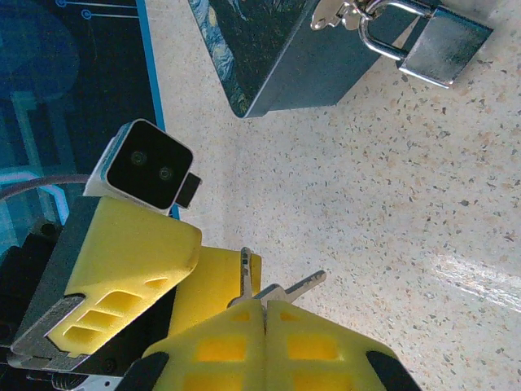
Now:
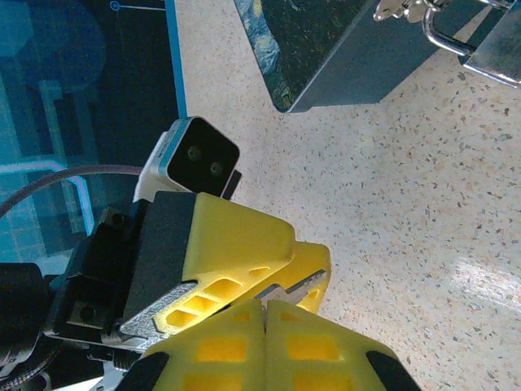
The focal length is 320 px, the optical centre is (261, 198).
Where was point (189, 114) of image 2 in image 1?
[165, 121]
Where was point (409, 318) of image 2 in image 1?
[374, 310]
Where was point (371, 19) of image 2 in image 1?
[309, 29]
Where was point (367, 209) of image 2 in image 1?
[332, 207]
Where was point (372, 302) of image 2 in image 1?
[341, 297]
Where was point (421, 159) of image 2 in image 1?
[375, 157]
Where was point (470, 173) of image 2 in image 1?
[418, 168]
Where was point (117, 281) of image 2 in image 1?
hidden
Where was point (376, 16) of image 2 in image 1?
[313, 26]
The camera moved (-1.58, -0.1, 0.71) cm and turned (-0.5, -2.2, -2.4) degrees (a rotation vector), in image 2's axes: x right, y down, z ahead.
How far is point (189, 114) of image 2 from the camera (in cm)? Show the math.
In image 1: (165, 121)
Lens distortion: small
Corrected for the turn = (165, 121) rotated by (0.5, 2.2, 2.4) degrees = (181, 115)
Parallax in x = 181 − 189 = -8 px, too small to triangulate
Depth by eye ≈ 60.3 cm
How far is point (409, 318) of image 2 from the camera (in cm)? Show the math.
In image 1: (374, 310)
Lens distortion: small
Corrected for the turn = (374, 310) rotated by (0.5, 2.2, 2.4) degrees = (383, 313)
Parallax in x = 383 − 409 = -26 px
Pixels from centre = 383 − 261 = 122 px
Depth = (focal length × move right − pixels from centre × move ahead) / parallax = (320 × (-1.58) − 122 × 0.71) / (-26) = (-505.6 − 86.62) / (-26) = -592.22 / (-26) = 22.8 cm
